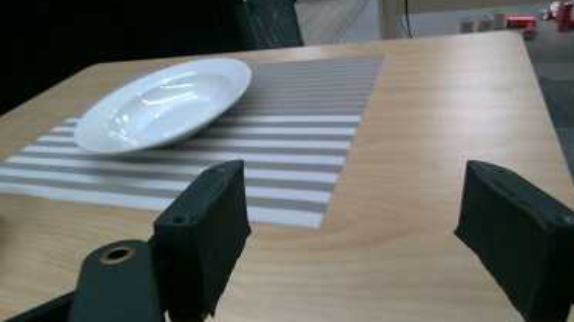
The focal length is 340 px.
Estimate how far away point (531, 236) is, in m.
0.068
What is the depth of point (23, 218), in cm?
33.1
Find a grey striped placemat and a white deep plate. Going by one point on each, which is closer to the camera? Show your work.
Grey striped placemat: pixel (270, 139), depth ≈ 35.2 cm
White deep plate: pixel (165, 102), depth ≈ 45.3 cm
Comparison: 35.2 < 45.3
Closer to the camera: grey striped placemat
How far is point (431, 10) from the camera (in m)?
1.480
